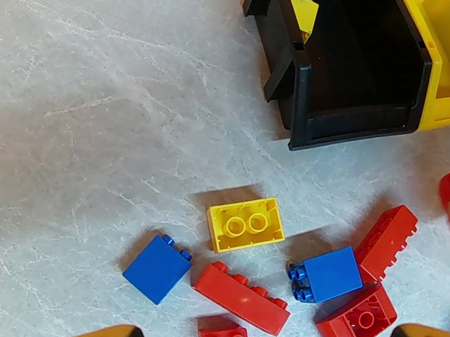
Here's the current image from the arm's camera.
In a Ken Burns effect going from the blue lego at (155,271) to the yellow lego at (247,223), does the view drift right or left?
Answer: right
Drawing a vertical line through the yellow lego at (247,223), how many of the blue lego at (155,271) and the yellow lego at (247,223) lie strictly to its left in the picture: one or none?
Answer: one
